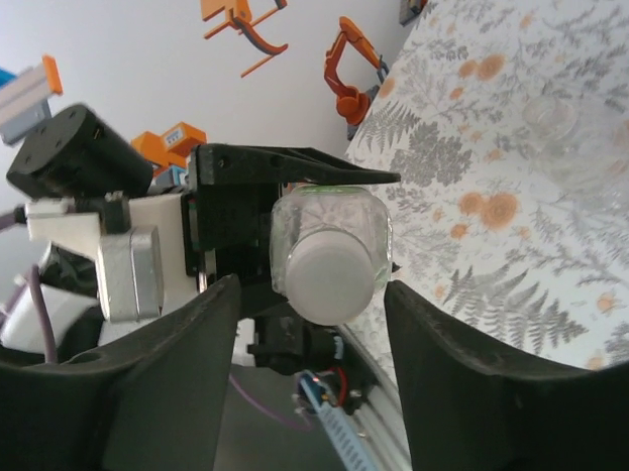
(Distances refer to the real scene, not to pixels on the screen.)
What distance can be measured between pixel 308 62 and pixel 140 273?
66.1cm

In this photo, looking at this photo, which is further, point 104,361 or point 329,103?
point 329,103

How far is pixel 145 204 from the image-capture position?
21.2 cm

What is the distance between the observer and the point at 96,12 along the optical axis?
583 millimetres

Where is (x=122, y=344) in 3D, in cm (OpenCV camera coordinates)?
(-4.1, 2.3, 8.5)

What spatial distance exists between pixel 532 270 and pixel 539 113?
0.610 ft

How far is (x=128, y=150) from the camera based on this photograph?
0.863 ft

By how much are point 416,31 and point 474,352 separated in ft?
2.50

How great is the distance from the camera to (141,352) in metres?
0.08

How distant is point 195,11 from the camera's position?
63.3 centimetres

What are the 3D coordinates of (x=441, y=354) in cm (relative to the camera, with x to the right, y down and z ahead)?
(2.7, 2.5, 8.3)

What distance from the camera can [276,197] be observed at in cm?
27.5

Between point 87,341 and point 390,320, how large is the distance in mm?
459

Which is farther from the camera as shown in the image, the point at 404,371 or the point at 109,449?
the point at 404,371

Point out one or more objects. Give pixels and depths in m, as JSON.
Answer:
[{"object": "colourless bottle", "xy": [552, 118], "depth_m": 0.290}]

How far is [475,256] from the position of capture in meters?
0.48

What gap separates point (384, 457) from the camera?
0.49 m

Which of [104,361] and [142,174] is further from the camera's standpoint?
[142,174]
